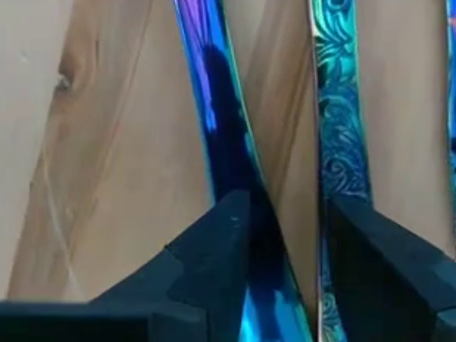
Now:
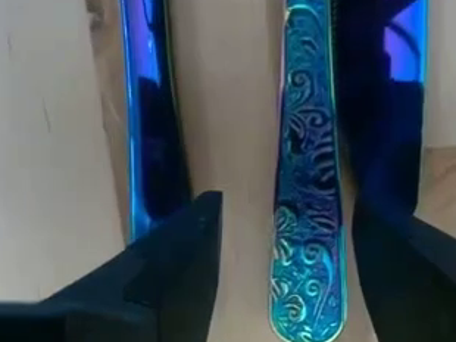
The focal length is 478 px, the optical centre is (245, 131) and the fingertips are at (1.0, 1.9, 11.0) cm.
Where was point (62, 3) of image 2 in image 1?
[37, 58]
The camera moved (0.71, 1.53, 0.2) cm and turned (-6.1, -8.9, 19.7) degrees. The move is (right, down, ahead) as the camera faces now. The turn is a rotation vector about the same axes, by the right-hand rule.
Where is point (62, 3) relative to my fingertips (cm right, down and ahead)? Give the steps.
In image 1: (37, 58)
Lens distortion: small
Without the rotation = (37, 58) rotated by (6.1, 8.9, -19.7) degrees = (97, 71)
Disparity in y = 71 - 3 = 68 px
Pixels from centre = 71 - 131 = -60 px
Depth = (focal length * move down - pixels from centre * move ahead) / disparity = (478 * 1.53 - (-60) * 0.2) / 68 = (731.34 - (-12)) / 68 = 743.34 / 68 = 10.9 cm
Right of the camera = (x - centre x) * depth / focal length = (62 - 245) * 10.9 / 478 = -4.2 cm
Down from the camera = (y - centre y) * depth / focal length = (3 - 131) * 10.9 / 478 = -2.9 cm
From the fingertips = (right, down, depth) - fingertips = (-4.2, -2.9, 10.9) - (1.0, 1.9, 11.0) = (-5.2, -4.8, -0.1) cm
Between the fingers? no
